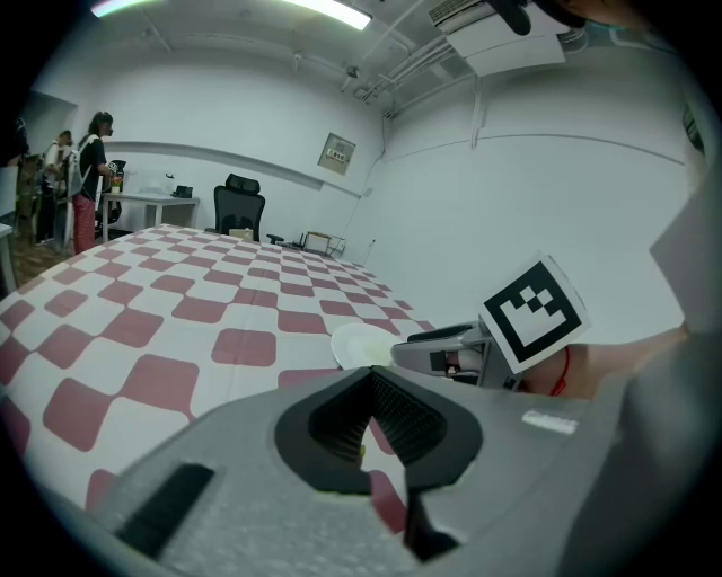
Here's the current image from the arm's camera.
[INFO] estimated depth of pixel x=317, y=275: 21.9 inches
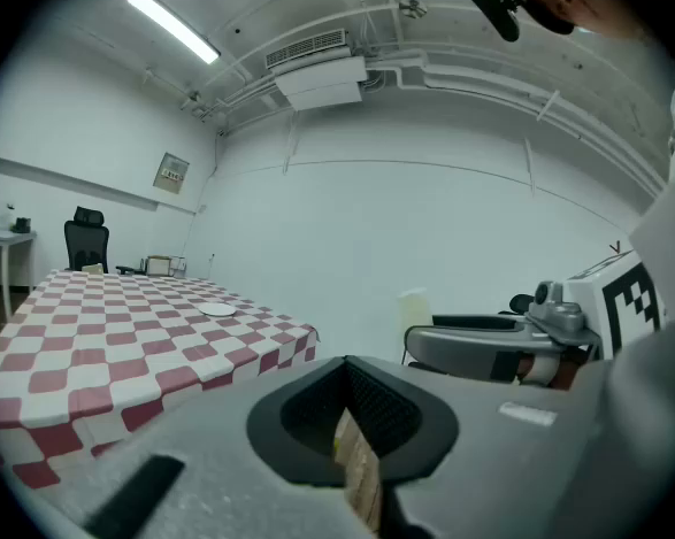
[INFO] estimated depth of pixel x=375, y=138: 61.9 inches
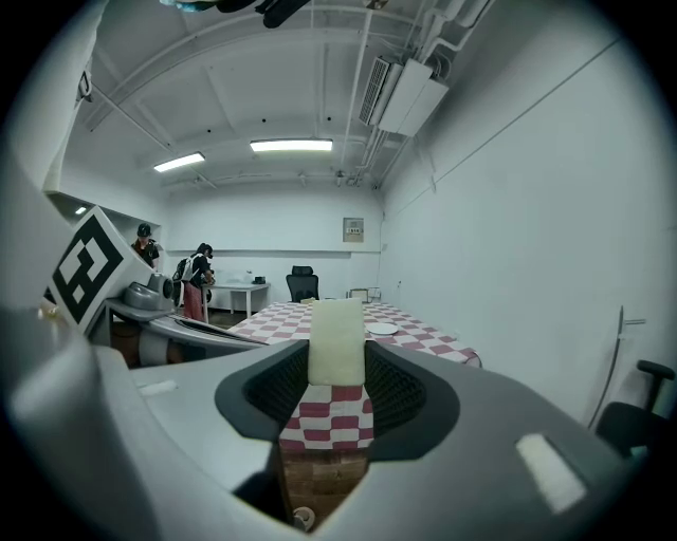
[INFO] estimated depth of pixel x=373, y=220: 138.0 inches
